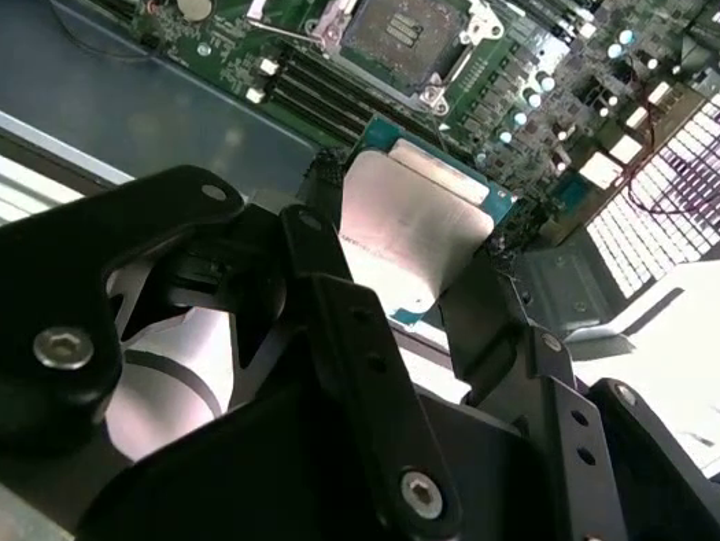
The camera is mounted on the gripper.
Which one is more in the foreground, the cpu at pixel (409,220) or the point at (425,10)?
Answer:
the cpu at pixel (409,220)
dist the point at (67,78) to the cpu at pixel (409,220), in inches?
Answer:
9.5 in
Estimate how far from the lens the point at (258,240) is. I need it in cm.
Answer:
10.6 cm
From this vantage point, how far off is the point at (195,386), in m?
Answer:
0.390 m
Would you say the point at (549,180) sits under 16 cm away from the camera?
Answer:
no
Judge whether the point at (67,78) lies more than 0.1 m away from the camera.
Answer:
yes
